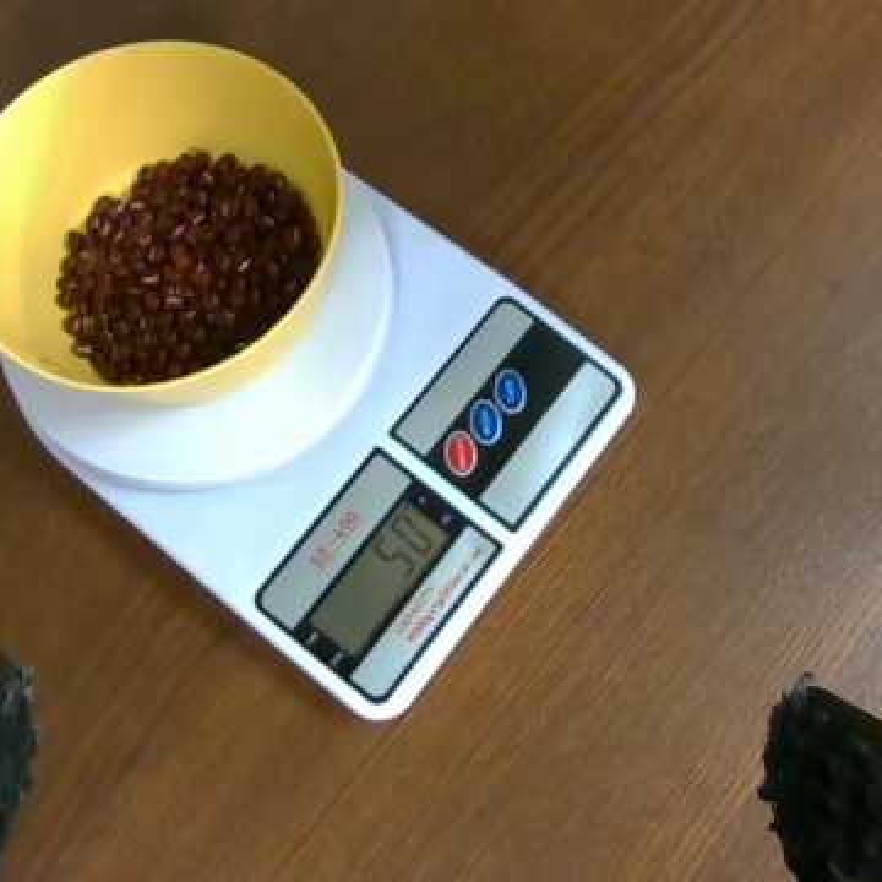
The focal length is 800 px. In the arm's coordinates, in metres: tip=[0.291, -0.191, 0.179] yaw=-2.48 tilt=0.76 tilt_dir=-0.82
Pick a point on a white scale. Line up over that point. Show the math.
White scale: pixel (349, 491)
Going straight down, the gripper lands at: (453, 702)
Error right in the image ≈ -0.036 m
Error up in the image ≈ 0.070 m
Image right, in the arm's axes = (cos(yaw), sin(yaw)) = (cos(-2.48), sin(-2.48)) = (-0.789, -0.614)
Image up, in the arm's axes = (-sin(yaw), cos(yaw)) = (0.614, -0.789)
Move = error right × image right + error up × image up = -0.036 × (-0.789, -0.614) + 0.070 × (0.614, -0.789) = (0.071, -0.033) m
Goal = tip + move = (0.291, -0.191) + (0.071, -0.033) = (0.362, -0.224) m
Distance to move = √(0.071² + (-0.033)²) = 0.078 m
Lined up before the move (within 0.02 m)? 0.078 ≥ 0.02, so no
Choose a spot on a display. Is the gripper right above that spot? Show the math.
Display: pixel (398, 554)
Going straight down, the gripper lands at: (453, 702)
Error right in the image ≈ -0.018 m
Error up in the image ≈ 0.048 m
Image right, in the arm's axes = (cos(yaw), sin(yaw)) = (cos(-2.48), sin(-2.48)) = (-0.789, -0.614)
Image up, in the arm's axes = (-sin(yaw), cos(yaw)) = (0.614, -0.789)
Move = error right × image right + error up × image up = -0.018 × (-0.789, -0.614) + 0.048 × (0.614, -0.789) = (0.044, -0.027) m
Goal = tip + move = (0.291, -0.191) + (0.044, -0.027) = (0.335, -0.218) m
Distance to move = √(0.044² + (-0.027)²) = 0.052 m
Lined up (within 0.02 m)? 0.052 ≥ 0.02, so no
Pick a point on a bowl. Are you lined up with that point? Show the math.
Bowl: pixel (143, 101)
Going straight down, the gripper lands at: (453, 702)
Error right in the image ≈ -0.102 m
Error up in the image ≈ 0.192 m
Image right, in the arm's axes = (cos(yaw), sin(yaw)) = (cos(-2.48), sin(-2.48)) = (-0.789, -0.614)
Image up, in the arm's axes = (-sin(yaw), cos(yaw)) = (0.614, -0.789)
Move = error right × image right + error up × image up = -0.102 × (-0.789, -0.614) + 0.192 × (0.614, -0.789) = (0.198, -0.089) m
Goal = tip + move = (0.291, -0.191) + (0.198, -0.089) = (0.489, -0.280) m
Distance to move = √(0.198² + (-0.089)²) = 0.217 m
Lined up (within 0.02 m)? 0.217 ≥ 0.02, so no
